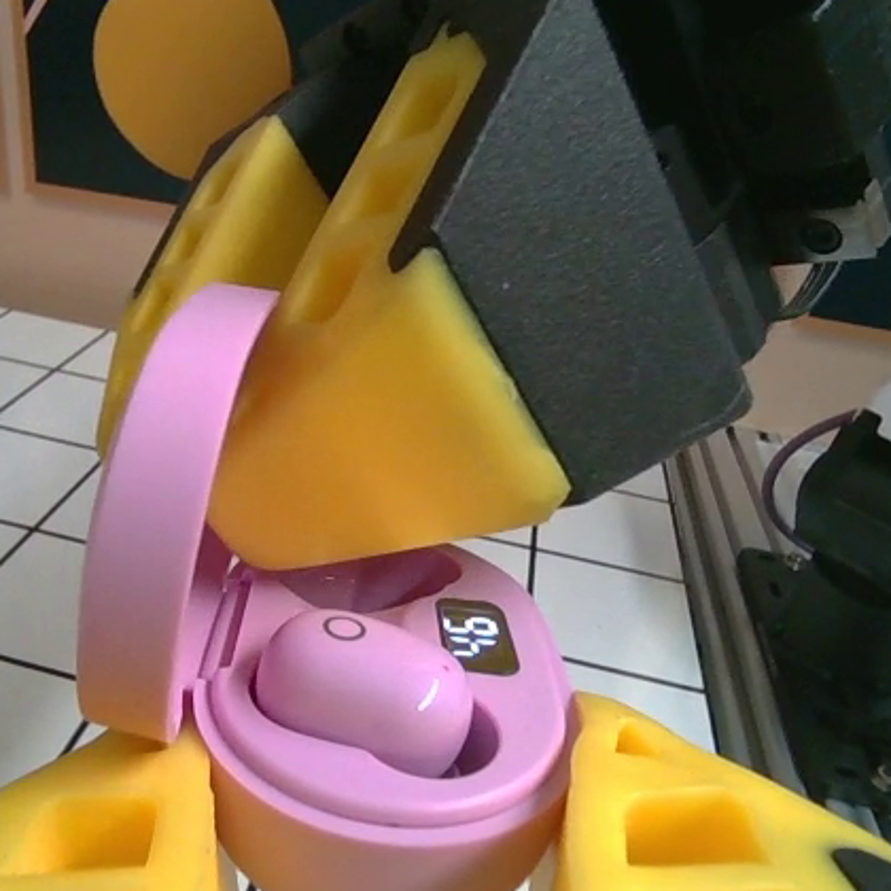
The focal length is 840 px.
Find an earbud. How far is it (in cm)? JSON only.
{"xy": [346, 679], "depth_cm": 7.6}
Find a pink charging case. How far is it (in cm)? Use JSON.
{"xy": [370, 849], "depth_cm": 6.9}
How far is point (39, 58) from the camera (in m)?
0.730
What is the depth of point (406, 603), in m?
0.110
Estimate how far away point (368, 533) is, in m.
0.096
